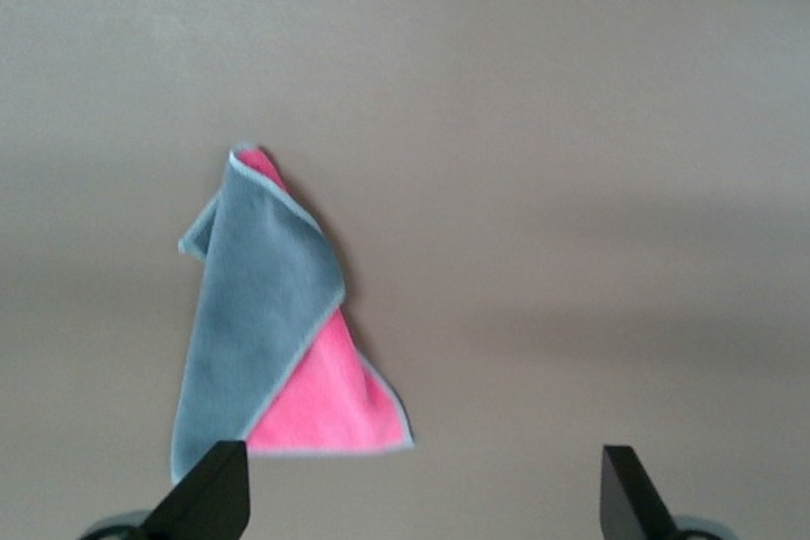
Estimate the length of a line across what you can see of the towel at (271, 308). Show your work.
Actual size ~ 23.6 cm
Opposite edges: (248, 145), (292, 454)
Size in the image = sqrt((292 - 248)**2 + (454 - 145)**2) = 312 px
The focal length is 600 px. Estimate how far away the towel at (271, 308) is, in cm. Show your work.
Depth = focal length * actual size / size in the image = 600 * 23.6 / 312 = 45.4 cm
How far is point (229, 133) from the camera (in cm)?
41.3
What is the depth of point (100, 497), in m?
0.480
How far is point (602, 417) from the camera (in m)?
0.450
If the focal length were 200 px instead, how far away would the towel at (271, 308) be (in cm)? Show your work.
Depth = focal length * actual size / size in the image = 200 * 23.6 / 312 = 15.1 cm
